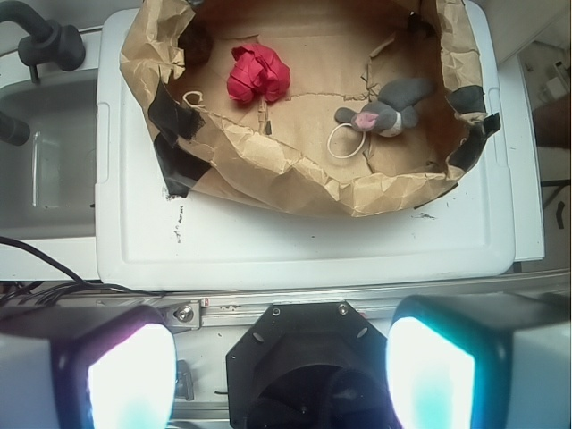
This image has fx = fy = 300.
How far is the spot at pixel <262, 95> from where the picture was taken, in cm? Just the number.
29.3

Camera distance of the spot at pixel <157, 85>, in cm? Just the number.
20.0

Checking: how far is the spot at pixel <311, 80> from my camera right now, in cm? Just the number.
30.1

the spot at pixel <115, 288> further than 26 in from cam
No.

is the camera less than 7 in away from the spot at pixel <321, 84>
No.

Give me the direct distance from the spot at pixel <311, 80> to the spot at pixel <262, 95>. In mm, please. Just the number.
55

